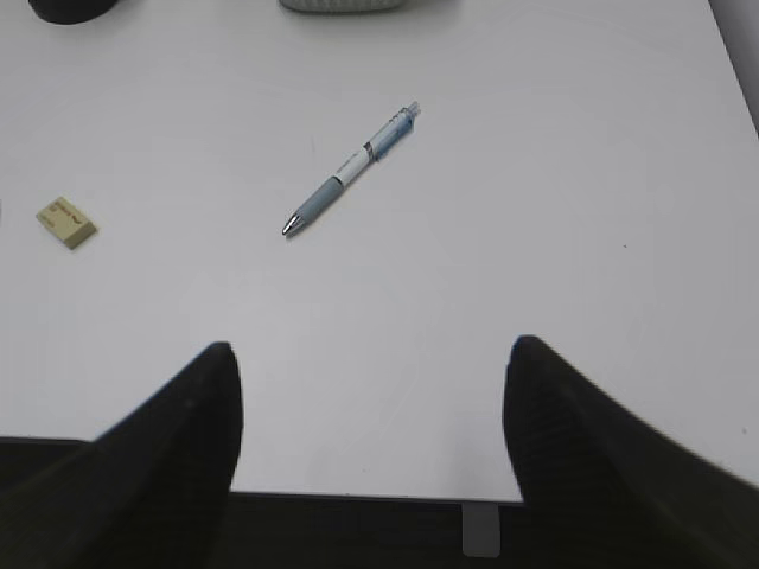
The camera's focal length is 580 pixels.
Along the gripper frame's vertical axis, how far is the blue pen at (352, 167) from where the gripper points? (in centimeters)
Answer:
down 3.2 centimeters
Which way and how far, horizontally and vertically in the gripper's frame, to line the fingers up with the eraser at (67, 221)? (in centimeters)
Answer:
left 19.4 centimeters; down 5.8 centimeters
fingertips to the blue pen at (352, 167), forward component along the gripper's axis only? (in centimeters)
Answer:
29.0 centimeters
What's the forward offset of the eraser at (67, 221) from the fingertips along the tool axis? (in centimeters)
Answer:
26.0 centimeters
